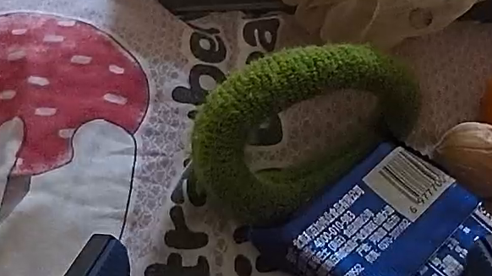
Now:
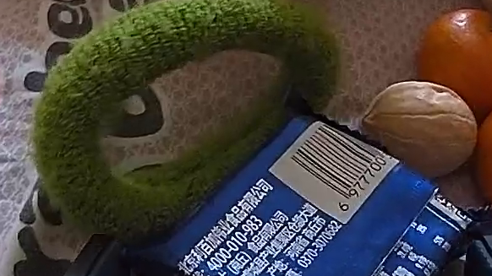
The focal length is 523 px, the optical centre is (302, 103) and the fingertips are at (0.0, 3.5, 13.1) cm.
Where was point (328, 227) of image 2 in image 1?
[401, 223]
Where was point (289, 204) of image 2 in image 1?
[375, 205]
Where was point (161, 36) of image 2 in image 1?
[298, 76]
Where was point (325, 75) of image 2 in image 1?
[409, 113]
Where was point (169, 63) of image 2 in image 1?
[303, 96]
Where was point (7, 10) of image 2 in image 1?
[153, 32]
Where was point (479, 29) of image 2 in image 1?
out of view
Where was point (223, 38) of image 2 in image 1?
[342, 81]
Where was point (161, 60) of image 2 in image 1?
[298, 93]
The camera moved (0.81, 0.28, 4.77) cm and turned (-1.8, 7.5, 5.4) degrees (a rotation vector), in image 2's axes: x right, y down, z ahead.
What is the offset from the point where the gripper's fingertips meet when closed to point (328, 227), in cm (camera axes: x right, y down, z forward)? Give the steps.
Match in image 1: (401, 223)
Lens distortion: too large to triangulate
Estimated depth ≈ 10.8 cm
Right of the camera = (x - centre x) × depth / focal length = (328 - 302) × 10.8 / 523 = 0.5 cm
Down from the camera = (y - centre y) × depth / focal length = (227 - 103) × 10.8 / 523 = 2.6 cm
Offset = (right, down, depth) - fingertips = (0.5, 2.6, 10.8) - (0.0, 3.5, 13.1) = (0.5, -0.9, -2.3) cm
Is that point where the fingertips would close? maybe
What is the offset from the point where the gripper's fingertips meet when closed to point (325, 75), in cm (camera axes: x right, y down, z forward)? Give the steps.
Match in image 1: (409, 113)
Lens distortion: too large to triangulate
Estimated depth ≈ 14.2 cm
Right of the camera = (x - centre x) × depth / focal length = (325 - 302) × 14.2 / 523 = 0.6 cm
Down from the camera = (y - centre y) × depth / focal length = (75 - 103) × 14.2 / 523 = -0.8 cm
Offset = (right, down, depth) - fingertips = (0.6, -0.8, 14.2) - (0.0, 3.5, 13.1) = (0.6, -4.3, 1.1) cm
Is that point where the fingertips would close? no
